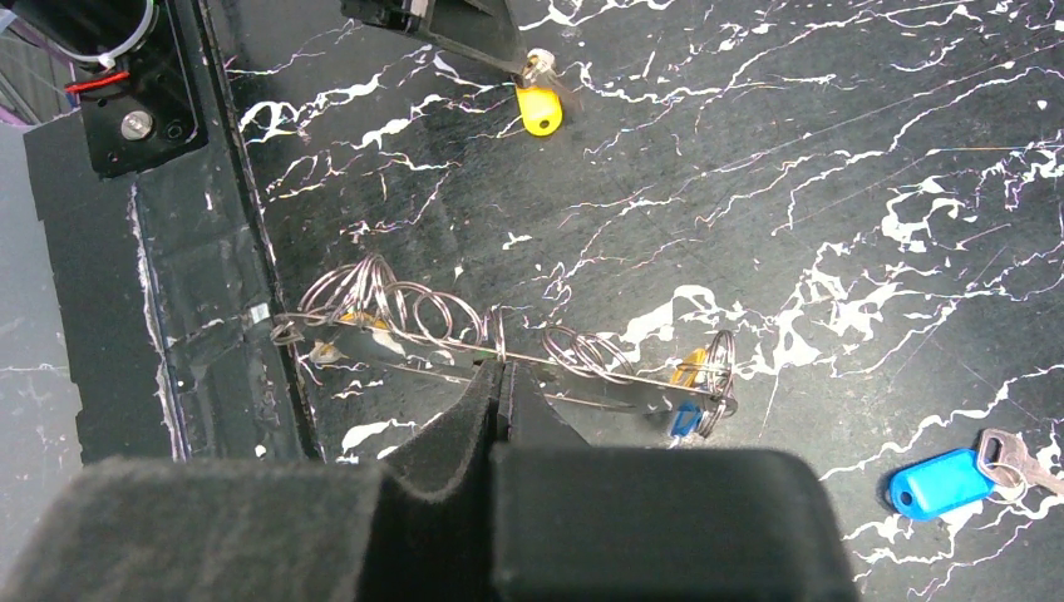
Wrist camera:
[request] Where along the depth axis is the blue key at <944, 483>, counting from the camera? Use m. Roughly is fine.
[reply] 0.24 m
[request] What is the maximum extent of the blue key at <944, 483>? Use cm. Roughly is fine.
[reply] 4 cm
